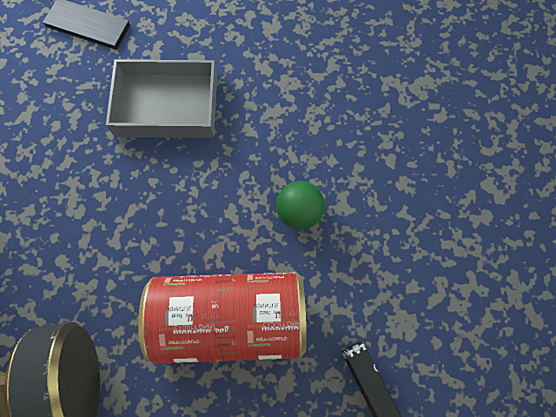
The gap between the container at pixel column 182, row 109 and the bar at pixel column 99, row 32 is 2.9cm.
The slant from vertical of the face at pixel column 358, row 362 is 90 degrees.
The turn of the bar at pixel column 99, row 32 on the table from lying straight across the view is 20 degrees.
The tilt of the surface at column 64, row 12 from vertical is 90 degrees.
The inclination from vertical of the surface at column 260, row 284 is 49 degrees.
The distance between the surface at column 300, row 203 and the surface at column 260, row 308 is 9.6cm.
